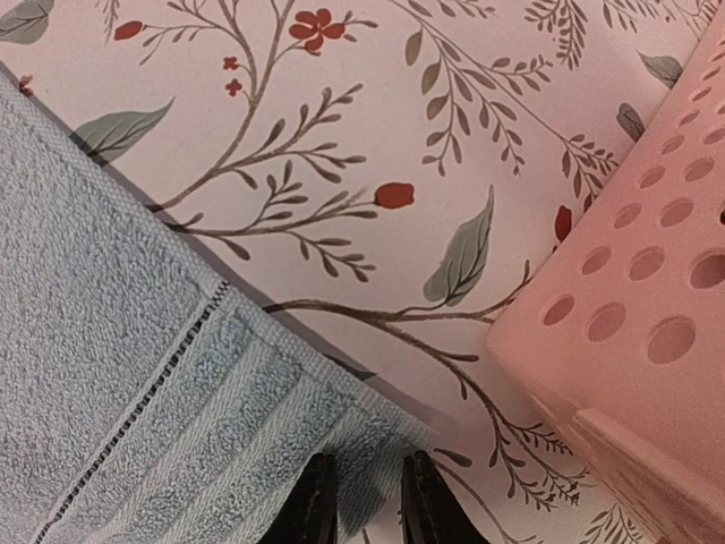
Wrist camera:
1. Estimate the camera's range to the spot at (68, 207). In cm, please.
7.8
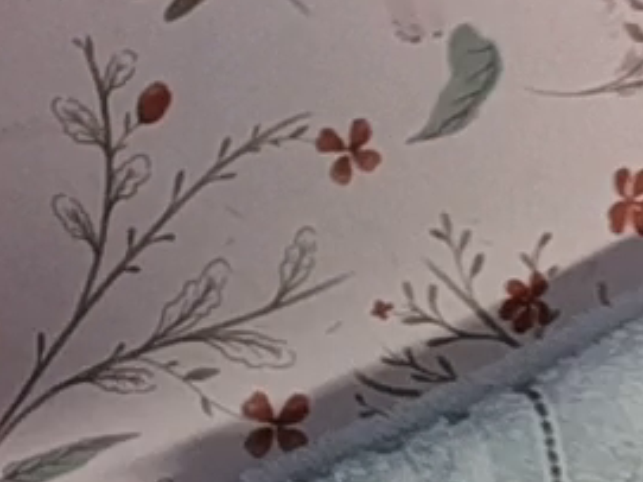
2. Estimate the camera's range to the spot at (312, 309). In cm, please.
15.4
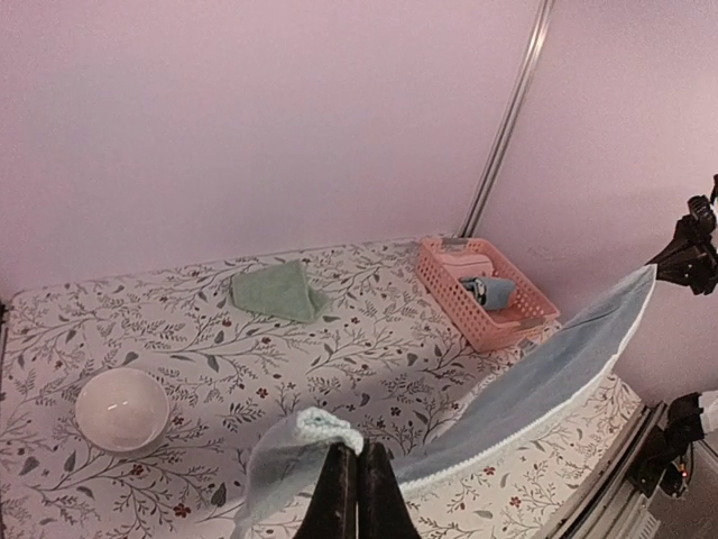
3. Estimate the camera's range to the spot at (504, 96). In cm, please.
89.1
